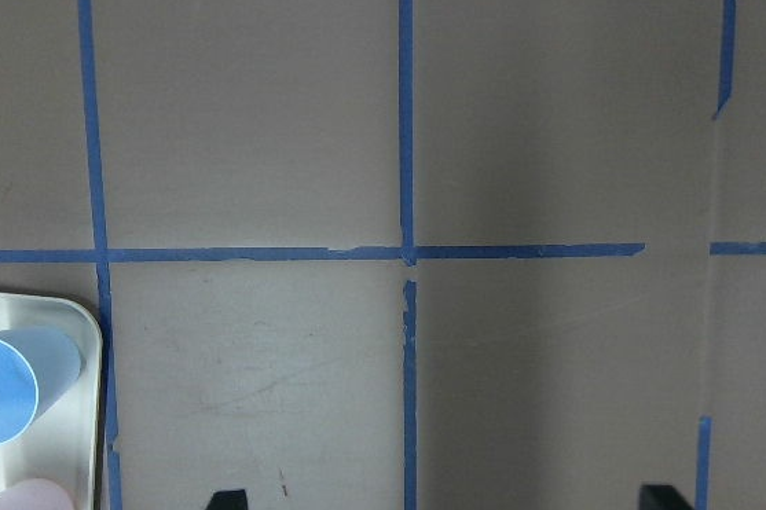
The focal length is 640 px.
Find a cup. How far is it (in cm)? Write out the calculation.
Position in the image: (8, 375)
Edge pixels: (13, 330), (13, 439)
Size in pixels = 439 - 330 = 109 px
True size ≈ 7.5 cm
Depth = focal length × true size / size in pixels = 640 × 7.5 / 109 = 44.0 cm
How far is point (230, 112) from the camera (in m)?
0.485
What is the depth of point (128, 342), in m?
0.506
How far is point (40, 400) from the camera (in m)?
0.432
